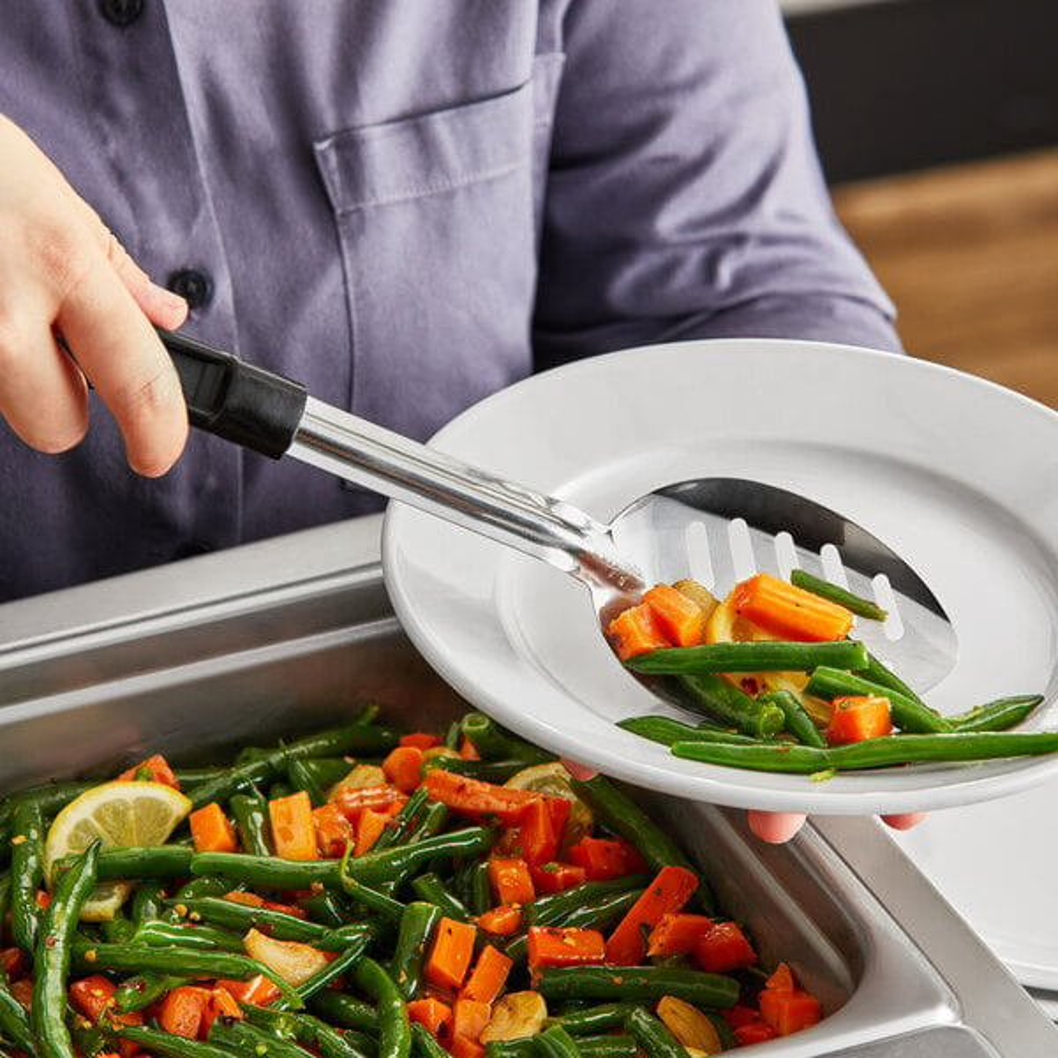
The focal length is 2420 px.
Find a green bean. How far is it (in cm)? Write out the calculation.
Location: (332, 870)
Edges: (194, 873), (491, 845)
Apparent size = √((491 − 194)² + (873 − 845)²) = 298 px
True size ≈ 9.1 cm
Distance from the camera = focal length × true size ÷ apparent size = 2420 × 9.1 ÷ 298 = 73.9 cm
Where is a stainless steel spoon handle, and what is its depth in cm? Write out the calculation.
Location: (385, 461)
Edges: (159, 334), (635, 577)
Apparent size = √((635 − 159)² + (577 − 334)²) = 534 px
True size ≈ 15.1 cm
Distance from the camera = focal length × true size ÷ apparent size = 2420 × 15.1 ÷ 534 = 68.4 cm
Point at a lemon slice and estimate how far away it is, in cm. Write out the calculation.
Location: (113, 831)
Edges: (50, 887), (164, 785)
Apparent size = √((164 − 50)² + (887 − 785)²) = 153 px
True size ≈ 4.8 cm
Distance from the camera = focal length × true size ÷ apparent size = 2420 × 4.8 ÷ 153 = 75.9 cm
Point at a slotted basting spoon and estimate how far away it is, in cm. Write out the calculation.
Location: (575, 536)
Edges: (187, 395), (949, 621)
Apparent size = √((949 − 187)² + (621 − 395)²) = 795 px
True size ≈ 23.3 cm
Distance from the camera = focal length × true size ÷ apparent size = 2420 × 23.3 ÷ 795 = 70.9 cm
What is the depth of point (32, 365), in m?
0.64
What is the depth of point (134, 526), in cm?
90.0
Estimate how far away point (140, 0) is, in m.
0.81
